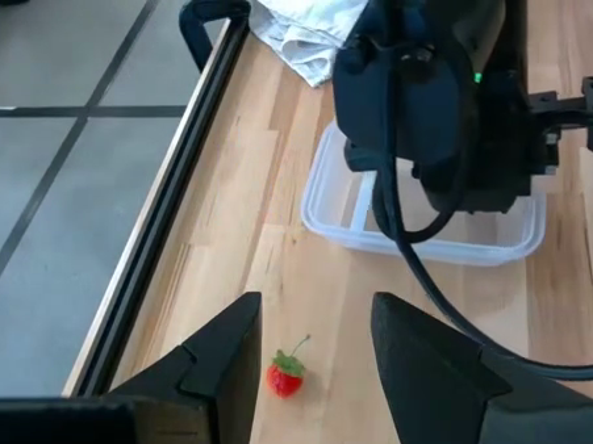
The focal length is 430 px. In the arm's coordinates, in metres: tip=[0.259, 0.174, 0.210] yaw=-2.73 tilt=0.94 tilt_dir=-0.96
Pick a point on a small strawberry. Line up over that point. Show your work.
Small strawberry: pixel (287, 369)
Where the gripper would land: (386, 435)
Gap right in the image ≈ -0.067 m
Gap up in the image ≈ 0.047 m
Image right, in the arm's axes = (cos(yaw), sin(yaw)) = (cos(-2.73), sin(-2.73)) = (-0.916, -0.400)
Image up, in the arm's axes = (-sin(yaw), cos(yaw)) = (0.400, -0.916)
Move = gap right × image right + gap up × image up = -0.067 × (-0.916, -0.400) + 0.047 × (0.400, -0.916) = (0.080, -0.016) m
Goal = tip + move = (0.259, 0.174) + (0.080, -0.016) = (0.339, 0.158) m
Length of the move = √(0.080² + (-0.016)²) = 0.082 m
Lined up before moving (within 0.02 m)? 0.082 ≥ 0.02, so no
